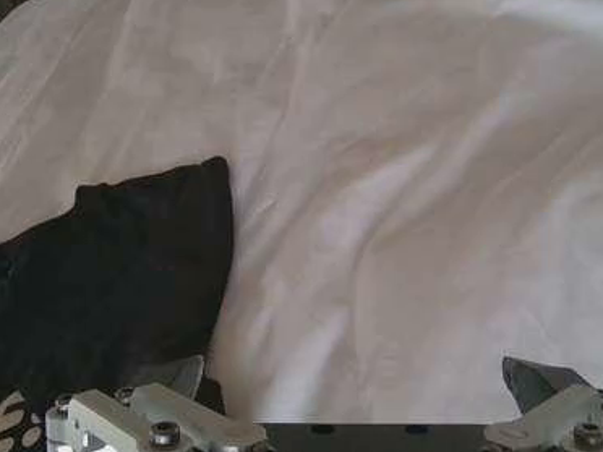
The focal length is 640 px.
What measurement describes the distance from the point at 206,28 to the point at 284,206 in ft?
1.281

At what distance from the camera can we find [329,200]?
1.446 ft

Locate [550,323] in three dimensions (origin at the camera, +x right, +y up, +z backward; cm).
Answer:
(11.4, -4.5, -28.7)

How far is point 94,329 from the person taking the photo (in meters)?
0.461

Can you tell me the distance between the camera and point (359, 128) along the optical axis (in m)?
0.478

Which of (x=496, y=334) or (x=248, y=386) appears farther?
(x=248, y=386)

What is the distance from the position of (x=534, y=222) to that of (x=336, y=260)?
123 millimetres

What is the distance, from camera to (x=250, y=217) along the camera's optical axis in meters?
0.481

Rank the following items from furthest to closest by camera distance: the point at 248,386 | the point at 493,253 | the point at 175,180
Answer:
the point at 175,180 → the point at 248,386 → the point at 493,253

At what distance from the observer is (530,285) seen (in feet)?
1.000

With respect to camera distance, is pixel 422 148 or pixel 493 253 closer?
pixel 493 253

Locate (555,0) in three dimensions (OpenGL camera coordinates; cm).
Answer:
(18.6, 16.5, -45.6)

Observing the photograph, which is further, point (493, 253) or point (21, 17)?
point (21, 17)

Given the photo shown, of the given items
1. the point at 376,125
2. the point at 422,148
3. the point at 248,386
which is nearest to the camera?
the point at 248,386

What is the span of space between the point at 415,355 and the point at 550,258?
0.270ft

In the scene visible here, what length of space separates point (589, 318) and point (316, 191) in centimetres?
22.3

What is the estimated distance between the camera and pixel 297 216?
0.450 meters

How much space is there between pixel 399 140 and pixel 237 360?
18.7 centimetres

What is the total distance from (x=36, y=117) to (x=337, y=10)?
0.443 m

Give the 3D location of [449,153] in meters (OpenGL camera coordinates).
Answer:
(0.096, 0.047, -0.406)

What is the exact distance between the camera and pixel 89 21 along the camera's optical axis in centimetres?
106.2

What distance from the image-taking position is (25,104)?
891mm

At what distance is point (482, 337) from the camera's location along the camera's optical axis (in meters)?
0.302
